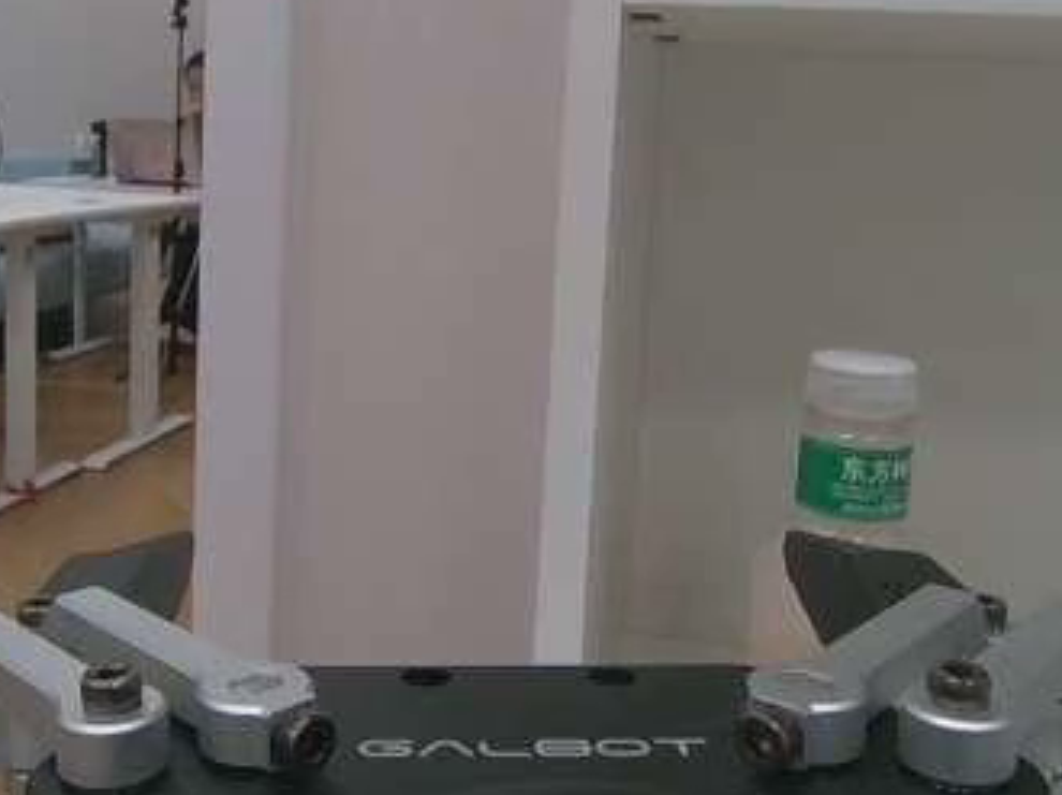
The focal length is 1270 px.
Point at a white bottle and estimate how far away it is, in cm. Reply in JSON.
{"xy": [854, 471], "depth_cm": 45.7}
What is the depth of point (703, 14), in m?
0.466
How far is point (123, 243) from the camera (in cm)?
538.3
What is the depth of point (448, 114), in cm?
72.1
